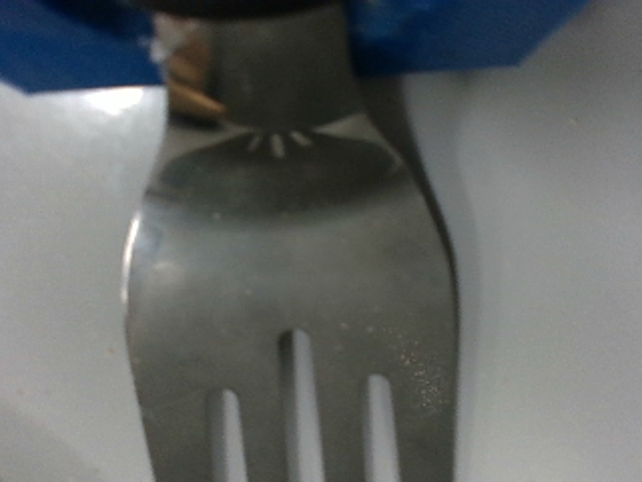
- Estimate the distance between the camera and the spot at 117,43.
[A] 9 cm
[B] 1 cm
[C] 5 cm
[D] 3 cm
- C
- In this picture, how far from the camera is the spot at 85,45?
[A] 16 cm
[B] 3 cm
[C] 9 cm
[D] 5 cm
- D
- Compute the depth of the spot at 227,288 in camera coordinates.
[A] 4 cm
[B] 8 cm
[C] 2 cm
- B
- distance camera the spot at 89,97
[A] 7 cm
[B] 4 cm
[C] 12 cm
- A
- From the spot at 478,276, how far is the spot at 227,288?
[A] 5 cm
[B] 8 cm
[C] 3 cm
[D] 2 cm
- C
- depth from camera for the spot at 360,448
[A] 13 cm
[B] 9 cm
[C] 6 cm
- B
